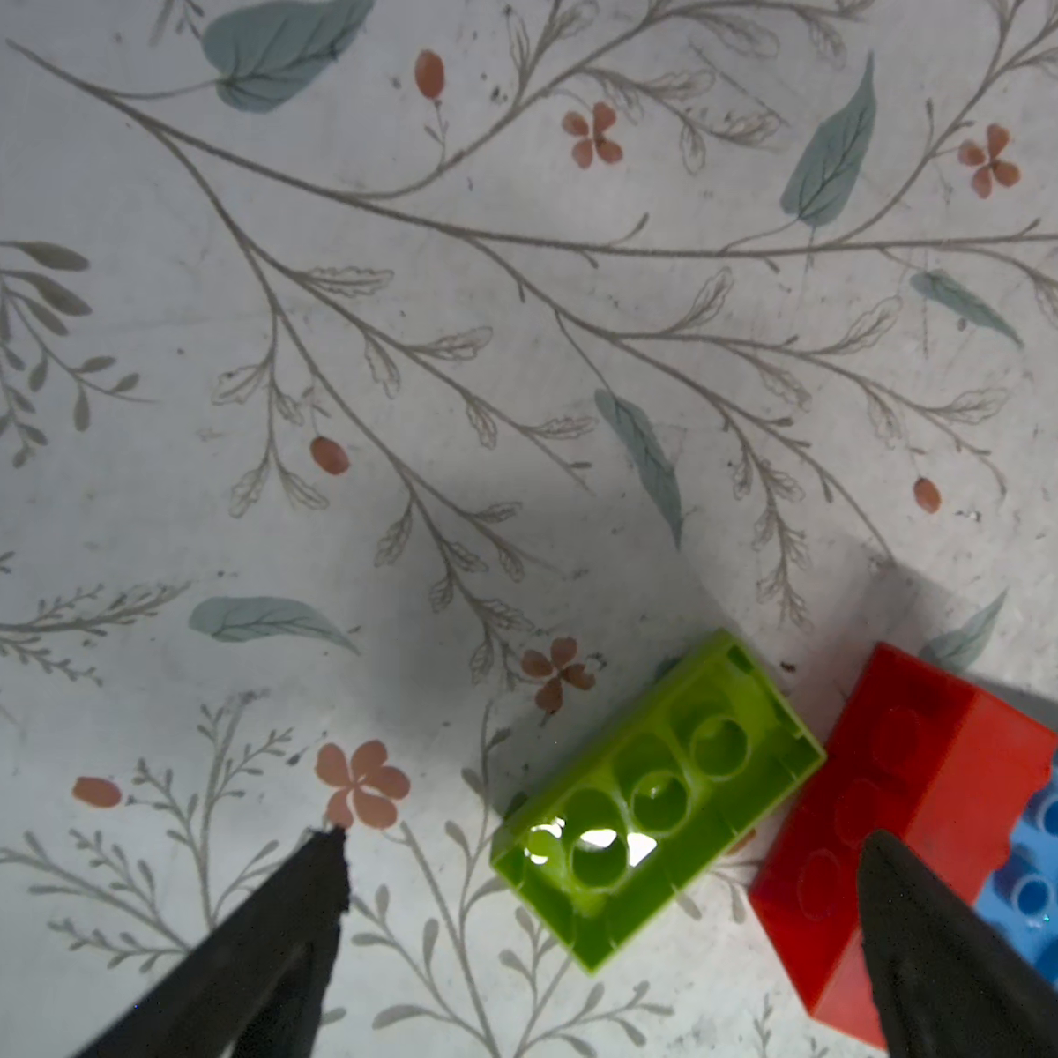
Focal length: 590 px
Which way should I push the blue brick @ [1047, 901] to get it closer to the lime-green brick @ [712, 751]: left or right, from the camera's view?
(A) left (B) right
(A) left
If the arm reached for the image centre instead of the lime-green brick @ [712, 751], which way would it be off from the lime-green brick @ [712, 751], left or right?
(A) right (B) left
(B) left
